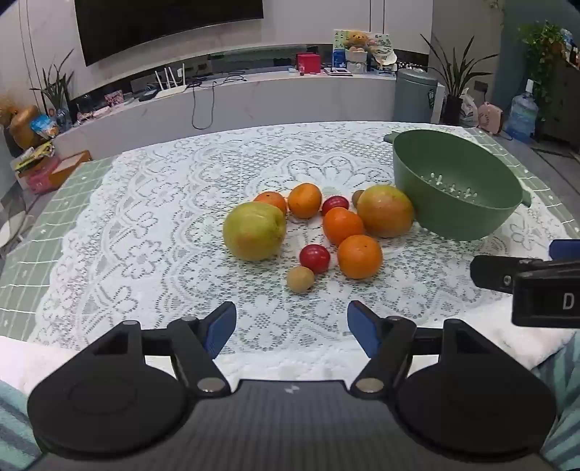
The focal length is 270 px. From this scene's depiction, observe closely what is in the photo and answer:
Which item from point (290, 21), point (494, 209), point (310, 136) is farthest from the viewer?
point (290, 21)

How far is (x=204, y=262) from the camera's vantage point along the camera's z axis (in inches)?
12.06

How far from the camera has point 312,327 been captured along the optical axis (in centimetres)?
24.5

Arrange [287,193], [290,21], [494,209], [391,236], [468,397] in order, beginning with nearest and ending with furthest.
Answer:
[468,397] → [494,209] → [391,236] → [287,193] → [290,21]

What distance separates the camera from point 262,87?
138.0 cm

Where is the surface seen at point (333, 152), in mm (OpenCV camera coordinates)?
(78, -164, 474)

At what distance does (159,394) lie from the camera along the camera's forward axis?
0.173 ft

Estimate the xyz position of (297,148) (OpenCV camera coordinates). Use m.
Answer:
(0.011, -0.175, 0.489)

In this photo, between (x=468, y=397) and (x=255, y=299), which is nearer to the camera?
(x=468, y=397)

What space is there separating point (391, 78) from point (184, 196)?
1613 millimetres

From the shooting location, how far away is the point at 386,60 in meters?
1.425

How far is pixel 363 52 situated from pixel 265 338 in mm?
1790

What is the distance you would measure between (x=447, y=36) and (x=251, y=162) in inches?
79.68

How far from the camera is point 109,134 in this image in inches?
54.77

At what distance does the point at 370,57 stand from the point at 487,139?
4.298 ft

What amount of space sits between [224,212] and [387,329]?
0.310 meters

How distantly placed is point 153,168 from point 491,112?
7.525 feet

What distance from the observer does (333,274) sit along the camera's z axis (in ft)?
0.941

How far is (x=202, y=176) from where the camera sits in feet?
1.431

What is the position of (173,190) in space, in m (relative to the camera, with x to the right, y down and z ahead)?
(-0.196, -0.085, 0.416)

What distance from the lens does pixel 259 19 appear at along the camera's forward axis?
1197 mm

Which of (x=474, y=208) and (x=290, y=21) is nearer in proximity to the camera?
(x=474, y=208)

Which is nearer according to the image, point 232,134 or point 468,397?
point 468,397
